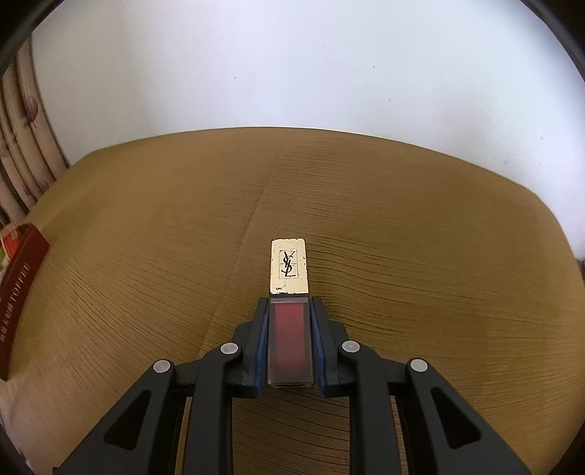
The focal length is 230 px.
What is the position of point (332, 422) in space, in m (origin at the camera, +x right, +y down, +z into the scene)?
(0.025, 0.103, 0.101)

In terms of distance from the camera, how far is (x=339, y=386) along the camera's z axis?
0.223 ft

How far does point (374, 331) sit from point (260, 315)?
0.248ft

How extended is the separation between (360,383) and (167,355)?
0.13 metres

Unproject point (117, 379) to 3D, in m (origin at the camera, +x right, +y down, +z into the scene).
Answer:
(-0.129, 0.100, 0.109)

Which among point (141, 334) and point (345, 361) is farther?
point (141, 334)

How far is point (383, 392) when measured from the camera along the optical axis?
0.184 feet

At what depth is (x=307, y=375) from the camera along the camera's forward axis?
9.2cm

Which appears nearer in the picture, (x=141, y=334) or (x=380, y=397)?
(x=380, y=397)

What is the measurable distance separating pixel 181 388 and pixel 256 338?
0.04m

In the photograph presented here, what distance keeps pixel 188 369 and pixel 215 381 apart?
1.6 cm

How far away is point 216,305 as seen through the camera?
145 mm

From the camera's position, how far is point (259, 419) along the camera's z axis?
4.11 inches

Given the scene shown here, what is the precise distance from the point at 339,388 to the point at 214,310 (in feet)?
0.33

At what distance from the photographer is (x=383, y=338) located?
0.12 meters

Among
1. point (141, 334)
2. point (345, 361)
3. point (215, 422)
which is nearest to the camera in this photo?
point (215, 422)

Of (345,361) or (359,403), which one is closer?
(359,403)

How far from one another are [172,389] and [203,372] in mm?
14

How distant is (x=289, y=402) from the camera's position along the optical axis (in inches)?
4.35

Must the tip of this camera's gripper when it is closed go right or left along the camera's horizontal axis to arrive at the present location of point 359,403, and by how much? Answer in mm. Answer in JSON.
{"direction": "right", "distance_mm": 20}

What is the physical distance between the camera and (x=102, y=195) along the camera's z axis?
0.824 feet

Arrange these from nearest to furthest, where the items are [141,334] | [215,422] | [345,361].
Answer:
[215,422] → [345,361] → [141,334]

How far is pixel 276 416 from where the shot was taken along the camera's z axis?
0.10m

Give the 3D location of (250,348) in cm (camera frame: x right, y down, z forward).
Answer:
(-1.6, 4.1, 8.4)

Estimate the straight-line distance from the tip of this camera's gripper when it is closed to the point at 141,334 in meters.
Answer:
0.12

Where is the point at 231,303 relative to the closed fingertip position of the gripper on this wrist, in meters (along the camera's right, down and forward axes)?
(-0.040, 0.002, 0.017)
